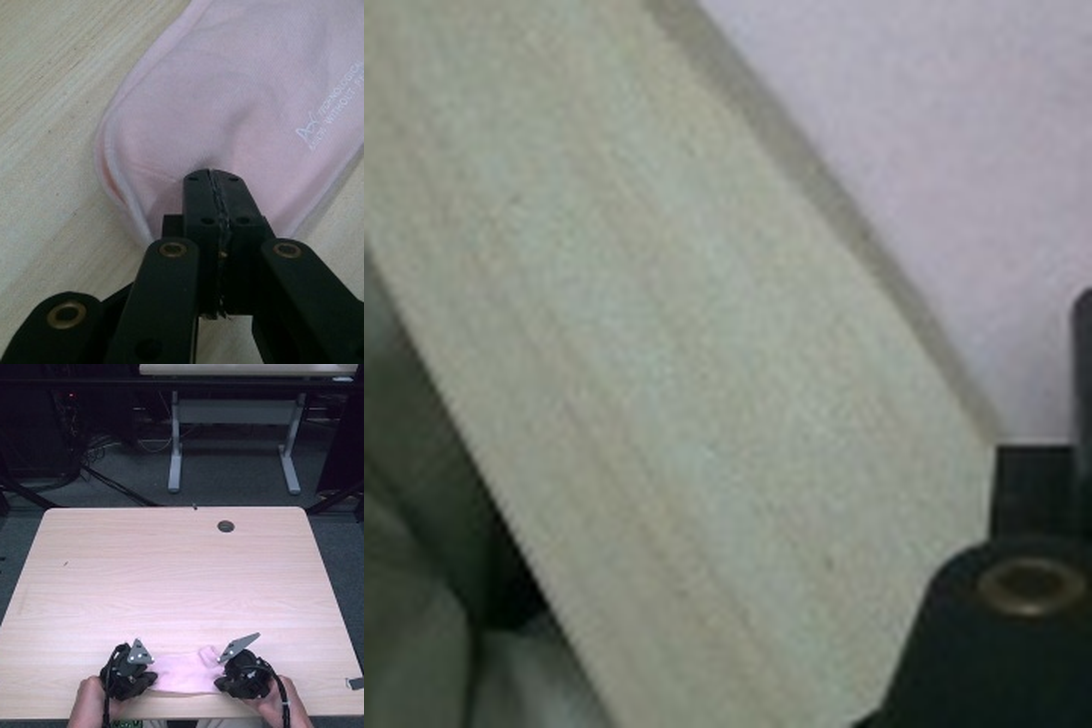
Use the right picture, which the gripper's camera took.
please estimate depth for the spot at (860, 478)
=> I'd estimate 121 mm.
nearer the camera? the spot at (830, 520) or the spot at (523, 682)
=> The spot at (830, 520) is closer.
Checking: how far is the spot at (764, 676) from the spot at (860, 478)?
=> Around 20 mm, point to point.
